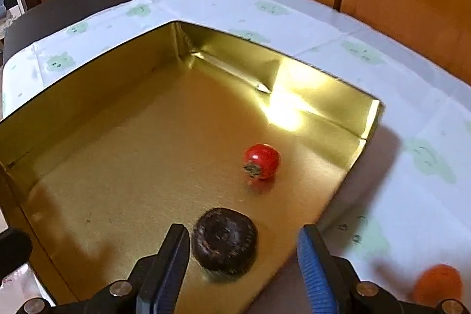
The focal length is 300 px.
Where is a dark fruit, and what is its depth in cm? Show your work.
Pixel: (225, 243)
Endpoints: (217, 273), (231, 209)
Span in pixels = √((231 - 217)² + (273 - 209)²) = 66 px
Physical span ≈ 4.3 cm
Depth = focal length × physical span / span in pixels = 300 × 4.3 / 66 = 19.5 cm
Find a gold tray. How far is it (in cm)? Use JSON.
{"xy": [6, 172], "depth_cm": 24.0}
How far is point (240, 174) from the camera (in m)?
0.25
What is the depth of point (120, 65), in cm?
31.7
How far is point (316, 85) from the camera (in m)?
0.28
